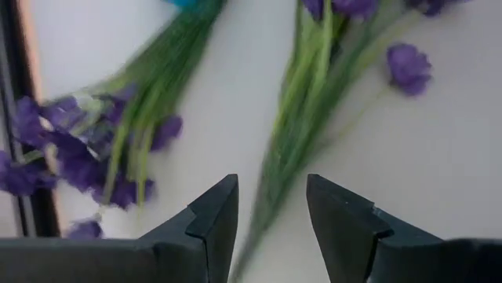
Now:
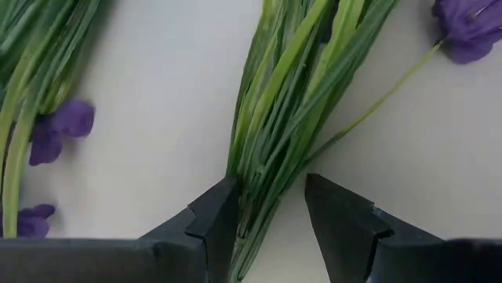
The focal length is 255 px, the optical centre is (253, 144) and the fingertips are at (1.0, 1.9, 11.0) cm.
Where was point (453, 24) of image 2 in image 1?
[396, 73]
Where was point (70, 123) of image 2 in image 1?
[169, 130]
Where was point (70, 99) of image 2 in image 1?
[170, 114]
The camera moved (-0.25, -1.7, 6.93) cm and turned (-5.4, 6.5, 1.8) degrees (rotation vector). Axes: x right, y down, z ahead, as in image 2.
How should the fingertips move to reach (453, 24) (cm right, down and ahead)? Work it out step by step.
Match in image 1: (396, 73)
Lens distortion: small
Without the rotation = (396, 73) rotated by (5.4, -6.5, -1.8) degrees = (361, 47)
Disparity in x = 361 - 453 = -92 px
Pixels from centre = 361 - 253 = 108 px
Depth = (focal length * move right - pixels from centre * move ahead) / disparity = (255 * (-0.25) - 108 * 6.93) / (-92) = (-63.75 - 748.44) / (-92) = -812.19 / (-92) = 8.8 cm
Right of the camera ~ 7.1 cm
Down from the camera ~ -4.2 cm
Offset = (right, down, depth) - fingertips = (7.1, -4.2, 8.8) - (1.0, 1.9, 11.0) = (6.1, -6.1, -2.2) cm
Between the fingers? no
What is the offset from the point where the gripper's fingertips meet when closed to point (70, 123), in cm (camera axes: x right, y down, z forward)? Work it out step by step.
Match in image 1: (169, 130)
Lens distortion: small
Without the rotation = (169, 130) rotated by (5.4, -6.5, -1.8) degrees = (134, 108)
Disparity in x = 134 - 70 = 64 px
Pixels from centre = 134 - 253 = -119 px
Depth = (focal length * move right - pixels from centre * move ahead) / disparity = (255 * (-0.25) - (-119) * 6.93) / 64 = (-63.75 - (-824.67)) / 64 = 760.92 / 64 = 11.9 cm
Right of the camera = (x - centre x) * depth / focal length = (70 - 253) * 11.9 / 255 = -8.5 cm
Down from the camera = (y - centre y) * depth / focal length = (123 - 144) * 11.9 / 255 = -1.0 cm
Offset = (right, down, depth) - fingertips = (-8.5, -1.0, 11.9) - (1.0, 1.9, 11.0) = (-9.5, -2.9, 0.9) cm
Between the fingers? no
